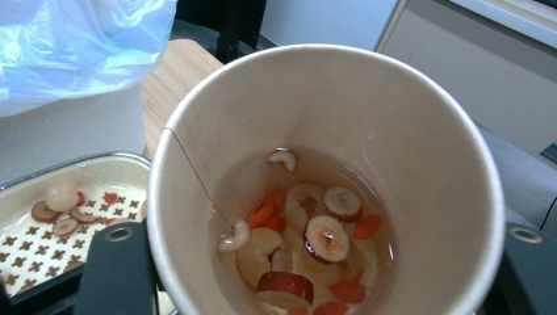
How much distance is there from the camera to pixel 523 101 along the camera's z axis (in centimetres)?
106.5

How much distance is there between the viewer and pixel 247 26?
59.54 inches

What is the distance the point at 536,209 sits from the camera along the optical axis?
53.53 inches

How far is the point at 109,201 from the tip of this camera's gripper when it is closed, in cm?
18.3

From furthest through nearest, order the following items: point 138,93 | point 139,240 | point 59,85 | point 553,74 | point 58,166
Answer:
point 553,74 → point 138,93 → point 58,166 → point 59,85 → point 139,240

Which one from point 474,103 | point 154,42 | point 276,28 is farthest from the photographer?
point 276,28

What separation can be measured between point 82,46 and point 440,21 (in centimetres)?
132.7

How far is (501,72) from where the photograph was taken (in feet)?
3.527

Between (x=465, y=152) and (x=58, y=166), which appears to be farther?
(x=58, y=166)

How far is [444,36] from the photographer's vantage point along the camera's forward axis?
1.155 metres

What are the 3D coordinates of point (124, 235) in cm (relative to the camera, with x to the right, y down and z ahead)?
(-3.7, 1.9, 6.9)

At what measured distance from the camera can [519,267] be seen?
0.055m

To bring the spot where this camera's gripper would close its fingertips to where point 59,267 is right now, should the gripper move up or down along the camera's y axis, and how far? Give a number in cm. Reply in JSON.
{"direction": "down", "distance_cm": 6.6}

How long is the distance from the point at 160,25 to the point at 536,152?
140.5 centimetres

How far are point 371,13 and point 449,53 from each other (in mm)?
391

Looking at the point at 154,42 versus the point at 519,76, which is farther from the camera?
the point at 519,76

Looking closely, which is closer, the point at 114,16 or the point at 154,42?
the point at 114,16

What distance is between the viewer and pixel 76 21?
0.608ft

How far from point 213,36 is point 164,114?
140.5 centimetres

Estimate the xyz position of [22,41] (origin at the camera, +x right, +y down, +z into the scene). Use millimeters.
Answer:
(-145, -66, 161)

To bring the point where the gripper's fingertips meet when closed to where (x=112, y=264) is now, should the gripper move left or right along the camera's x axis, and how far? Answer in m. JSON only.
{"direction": "left", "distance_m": 0.043}

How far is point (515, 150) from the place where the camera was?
1.671 m

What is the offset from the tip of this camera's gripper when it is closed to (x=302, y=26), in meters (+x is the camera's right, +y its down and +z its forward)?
(0.130, -0.736, 1.479)

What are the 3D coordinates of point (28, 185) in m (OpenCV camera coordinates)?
(-0.173, 0.020, 0.197)

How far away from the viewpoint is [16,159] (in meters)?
0.218

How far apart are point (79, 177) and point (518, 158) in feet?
6.816

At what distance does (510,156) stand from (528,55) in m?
0.832
